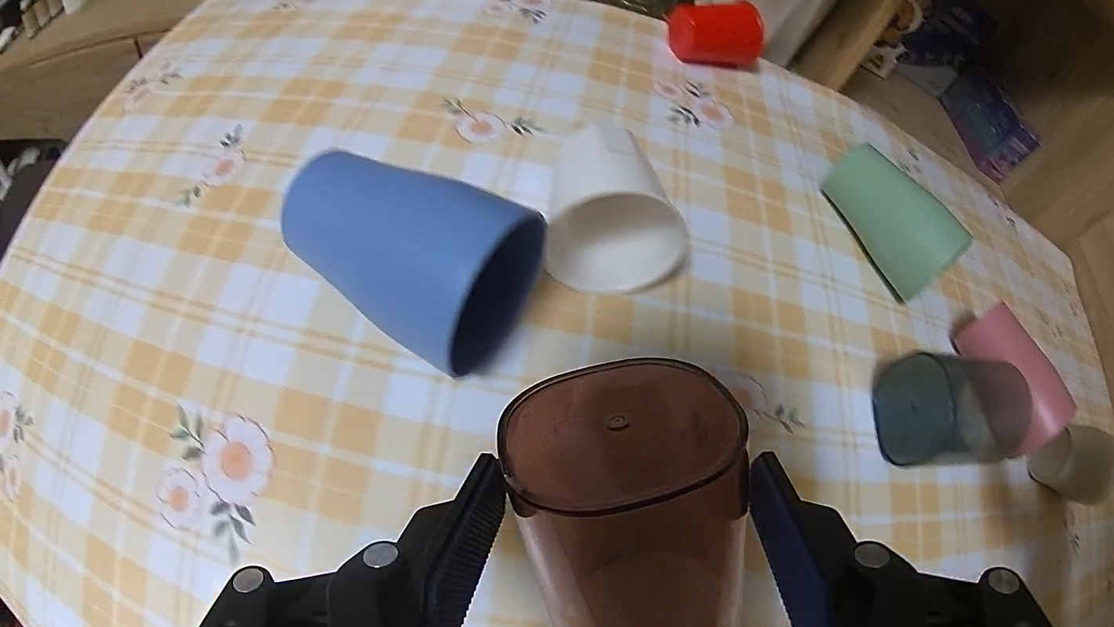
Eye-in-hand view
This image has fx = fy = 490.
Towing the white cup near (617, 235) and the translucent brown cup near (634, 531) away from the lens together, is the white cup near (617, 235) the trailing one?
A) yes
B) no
B
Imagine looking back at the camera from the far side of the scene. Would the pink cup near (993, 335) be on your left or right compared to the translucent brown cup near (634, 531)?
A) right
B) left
B
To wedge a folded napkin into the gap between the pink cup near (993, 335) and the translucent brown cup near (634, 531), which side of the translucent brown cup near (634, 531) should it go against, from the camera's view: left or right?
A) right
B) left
A
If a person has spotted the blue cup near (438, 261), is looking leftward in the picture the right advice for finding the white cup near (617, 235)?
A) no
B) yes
A
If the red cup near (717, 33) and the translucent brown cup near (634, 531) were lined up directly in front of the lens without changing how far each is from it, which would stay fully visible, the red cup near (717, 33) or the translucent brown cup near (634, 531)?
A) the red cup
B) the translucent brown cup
B
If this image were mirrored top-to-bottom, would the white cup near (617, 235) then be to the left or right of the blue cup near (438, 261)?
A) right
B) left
A
